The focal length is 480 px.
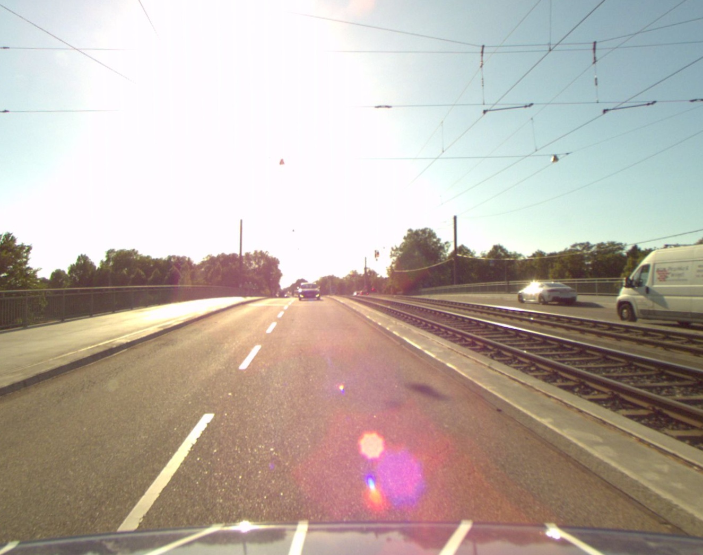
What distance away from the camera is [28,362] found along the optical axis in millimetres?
8901

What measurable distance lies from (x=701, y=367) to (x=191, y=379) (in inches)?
314

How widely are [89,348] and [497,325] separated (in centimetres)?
1120

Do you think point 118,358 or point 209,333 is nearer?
point 118,358

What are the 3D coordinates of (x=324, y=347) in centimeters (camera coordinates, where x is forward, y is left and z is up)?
(1167, 76, -170)

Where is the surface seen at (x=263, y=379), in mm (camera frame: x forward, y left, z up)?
(8108, 1569, -1734)

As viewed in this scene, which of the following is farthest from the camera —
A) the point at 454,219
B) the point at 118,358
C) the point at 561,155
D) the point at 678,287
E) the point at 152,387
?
the point at 454,219

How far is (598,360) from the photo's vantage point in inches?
348

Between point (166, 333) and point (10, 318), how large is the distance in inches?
186

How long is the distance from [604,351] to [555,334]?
206cm

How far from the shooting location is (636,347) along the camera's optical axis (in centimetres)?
1035

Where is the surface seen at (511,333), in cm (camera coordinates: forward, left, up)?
(1247, -383, -139)

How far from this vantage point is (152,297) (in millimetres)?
27157

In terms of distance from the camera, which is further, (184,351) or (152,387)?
(184,351)

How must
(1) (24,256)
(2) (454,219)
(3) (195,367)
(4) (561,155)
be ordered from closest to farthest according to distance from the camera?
(3) (195,367) → (4) (561,155) → (1) (24,256) → (2) (454,219)

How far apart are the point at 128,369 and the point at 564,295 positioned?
26.3m

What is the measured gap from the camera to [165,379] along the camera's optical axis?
8.20 metres

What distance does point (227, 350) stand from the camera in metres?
11.6

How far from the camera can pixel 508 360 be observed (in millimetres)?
8777

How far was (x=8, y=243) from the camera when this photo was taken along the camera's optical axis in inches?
1762

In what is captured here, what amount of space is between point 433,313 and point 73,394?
14680mm

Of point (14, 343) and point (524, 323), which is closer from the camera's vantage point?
point (14, 343)

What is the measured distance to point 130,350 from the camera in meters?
11.5
